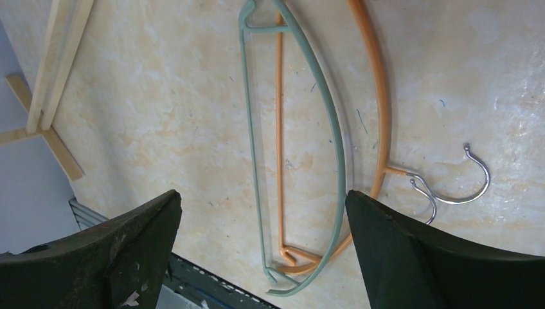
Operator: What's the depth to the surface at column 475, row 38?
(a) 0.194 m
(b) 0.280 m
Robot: a
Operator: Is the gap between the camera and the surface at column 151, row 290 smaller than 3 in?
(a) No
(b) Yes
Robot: a
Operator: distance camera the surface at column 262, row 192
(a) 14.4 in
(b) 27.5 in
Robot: a
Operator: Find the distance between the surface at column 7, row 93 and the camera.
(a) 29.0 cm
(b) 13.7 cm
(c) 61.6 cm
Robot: c
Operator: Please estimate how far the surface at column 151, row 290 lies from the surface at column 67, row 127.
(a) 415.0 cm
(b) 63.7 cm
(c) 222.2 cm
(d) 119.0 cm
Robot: b
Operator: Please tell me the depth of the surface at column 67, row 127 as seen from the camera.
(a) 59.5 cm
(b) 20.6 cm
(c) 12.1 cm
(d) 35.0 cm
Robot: a
